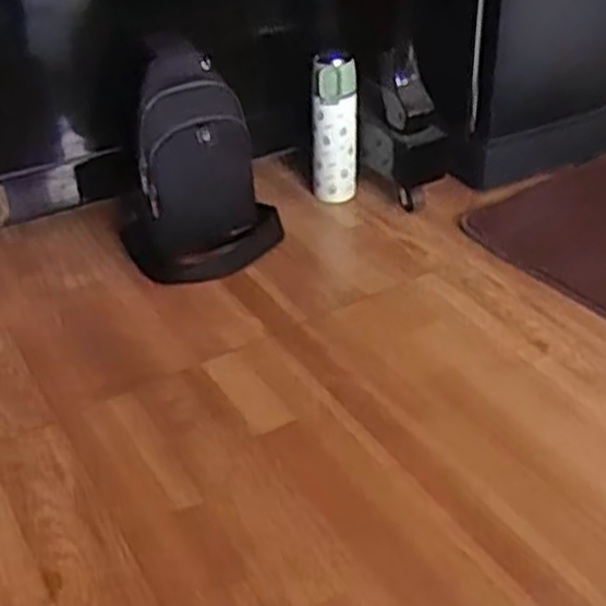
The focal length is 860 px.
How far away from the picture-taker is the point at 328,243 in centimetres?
127.2

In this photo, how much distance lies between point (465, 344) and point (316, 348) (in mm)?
183

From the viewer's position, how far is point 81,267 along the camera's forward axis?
130.4 cm

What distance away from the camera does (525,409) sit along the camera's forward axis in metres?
0.942

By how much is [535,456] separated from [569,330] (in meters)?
0.212

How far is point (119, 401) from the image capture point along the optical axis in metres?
1.016

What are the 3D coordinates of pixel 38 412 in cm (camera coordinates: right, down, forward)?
(-30.1, 12.4, 100.8)

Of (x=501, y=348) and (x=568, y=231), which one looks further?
(x=568, y=231)

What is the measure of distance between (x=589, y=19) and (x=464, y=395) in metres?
0.688

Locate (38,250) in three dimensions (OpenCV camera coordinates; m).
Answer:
(-0.391, -0.079, 1.292)

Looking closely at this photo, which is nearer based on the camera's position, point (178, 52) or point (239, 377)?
point (239, 377)

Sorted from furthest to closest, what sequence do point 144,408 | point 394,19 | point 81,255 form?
point 81,255 → point 394,19 → point 144,408

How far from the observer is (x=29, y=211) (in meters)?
1.325

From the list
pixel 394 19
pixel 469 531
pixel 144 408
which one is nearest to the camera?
pixel 469 531

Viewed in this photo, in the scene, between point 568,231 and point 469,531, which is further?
point 568,231

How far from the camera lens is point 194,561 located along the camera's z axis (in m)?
0.825

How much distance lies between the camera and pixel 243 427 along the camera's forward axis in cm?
95.0

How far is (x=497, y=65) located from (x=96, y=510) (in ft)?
2.765

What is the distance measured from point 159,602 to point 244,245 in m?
0.562

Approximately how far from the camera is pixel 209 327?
1119 millimetres

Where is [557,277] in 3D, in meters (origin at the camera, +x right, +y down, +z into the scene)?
(0.335, -0.033, 1.109)

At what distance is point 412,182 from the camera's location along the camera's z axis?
51.70 inches

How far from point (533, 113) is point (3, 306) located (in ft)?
2.720
